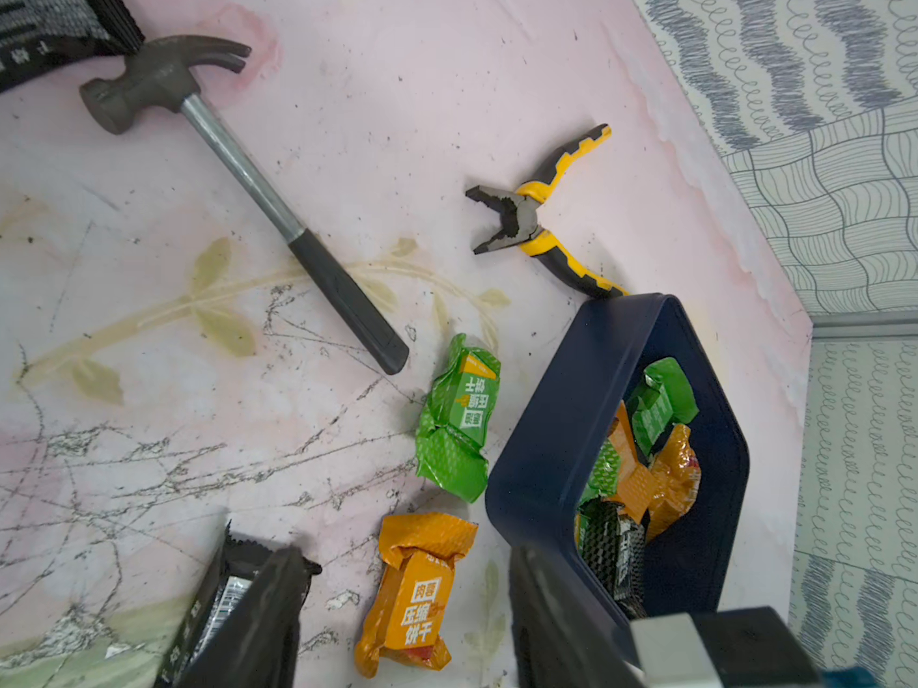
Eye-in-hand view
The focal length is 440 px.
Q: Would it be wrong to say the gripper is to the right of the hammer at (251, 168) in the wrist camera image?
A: No.
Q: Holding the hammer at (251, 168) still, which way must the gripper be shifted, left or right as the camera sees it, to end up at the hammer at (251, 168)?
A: Left.
